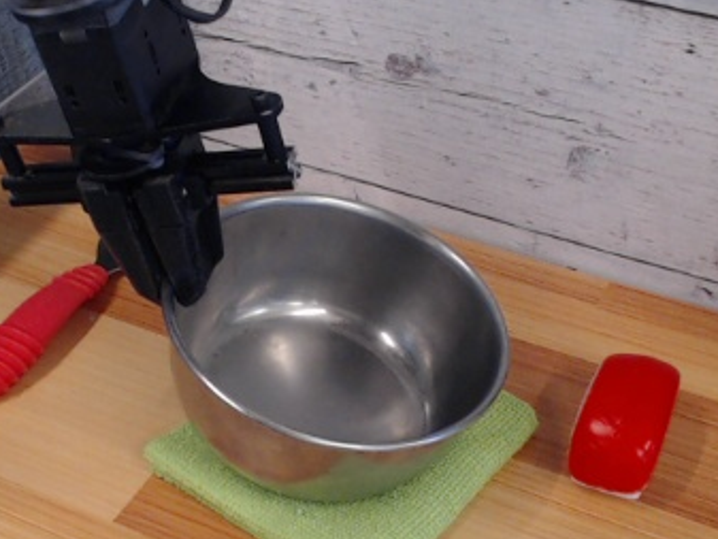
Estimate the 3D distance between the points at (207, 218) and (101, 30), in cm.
8.2
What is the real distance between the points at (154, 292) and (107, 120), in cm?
6.6
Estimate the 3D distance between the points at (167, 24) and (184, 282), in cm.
8.1
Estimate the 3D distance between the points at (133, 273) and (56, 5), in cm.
9.7
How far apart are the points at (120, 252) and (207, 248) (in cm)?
3.1
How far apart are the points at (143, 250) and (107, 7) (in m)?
0.09
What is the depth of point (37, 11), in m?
0.36
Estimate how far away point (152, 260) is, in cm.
43.4
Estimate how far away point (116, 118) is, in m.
0.39
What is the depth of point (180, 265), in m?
0.42
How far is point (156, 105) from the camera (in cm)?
39.3
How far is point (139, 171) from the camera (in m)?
0.41
